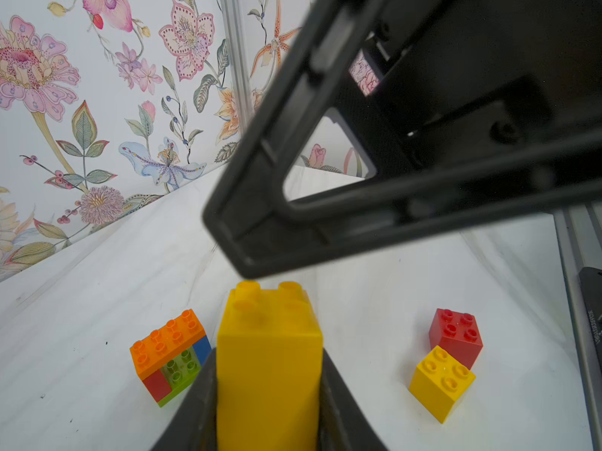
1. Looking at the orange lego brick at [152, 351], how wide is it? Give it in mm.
It's about 30mm across.
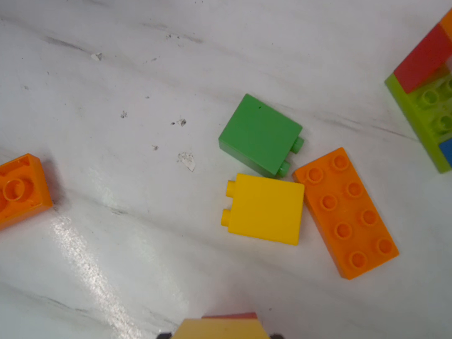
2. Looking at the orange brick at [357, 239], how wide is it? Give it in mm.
It's about 33mm across.
